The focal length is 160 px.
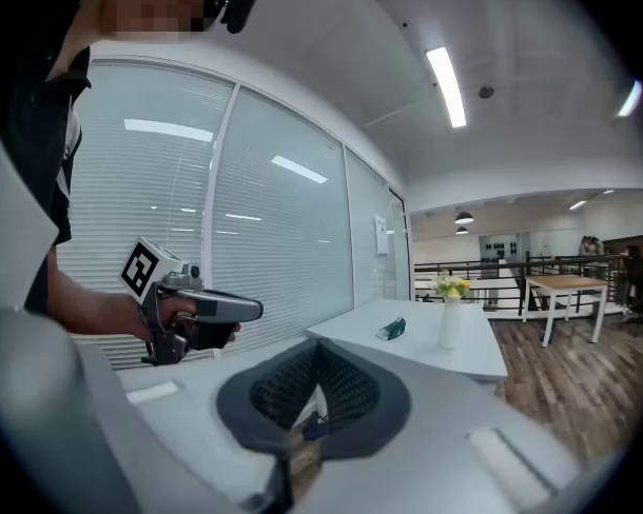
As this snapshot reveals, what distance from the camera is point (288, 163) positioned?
3.427 ft

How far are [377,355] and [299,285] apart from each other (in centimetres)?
61.5

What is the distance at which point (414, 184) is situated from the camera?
3263mm

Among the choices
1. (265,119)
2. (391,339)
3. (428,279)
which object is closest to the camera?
(391,339)

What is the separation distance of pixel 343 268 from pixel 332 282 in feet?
0.61

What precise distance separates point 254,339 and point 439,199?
3.93 metres

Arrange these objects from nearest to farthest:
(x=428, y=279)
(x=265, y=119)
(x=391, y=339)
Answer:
(x=391, y=339) < (x=265, y=119) < (x=428, y=279)

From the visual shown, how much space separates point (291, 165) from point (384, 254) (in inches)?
63.43

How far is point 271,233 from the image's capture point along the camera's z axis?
2.991ft

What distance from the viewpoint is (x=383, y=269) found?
2.01m

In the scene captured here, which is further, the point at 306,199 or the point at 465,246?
the point at 465,246

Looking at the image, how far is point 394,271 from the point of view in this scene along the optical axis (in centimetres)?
237.5

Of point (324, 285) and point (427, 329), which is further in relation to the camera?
point (324, 285)

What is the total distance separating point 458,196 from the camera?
253.9 centimetres

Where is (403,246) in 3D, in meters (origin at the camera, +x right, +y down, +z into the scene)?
(1.593, -0.199, 2.916)

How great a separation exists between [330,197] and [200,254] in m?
1.08

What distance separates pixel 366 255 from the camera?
5.573 feet

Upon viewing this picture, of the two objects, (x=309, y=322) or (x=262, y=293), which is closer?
(x=262, y=293)

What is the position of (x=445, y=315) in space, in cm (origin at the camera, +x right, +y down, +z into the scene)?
(58.1, 27.1, 61.2)

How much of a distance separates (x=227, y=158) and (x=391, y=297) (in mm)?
2425

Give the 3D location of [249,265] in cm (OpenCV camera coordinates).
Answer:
(-38.3, 4.7, 79.9)

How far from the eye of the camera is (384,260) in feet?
6.79

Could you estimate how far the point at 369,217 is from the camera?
185.9 centimetres
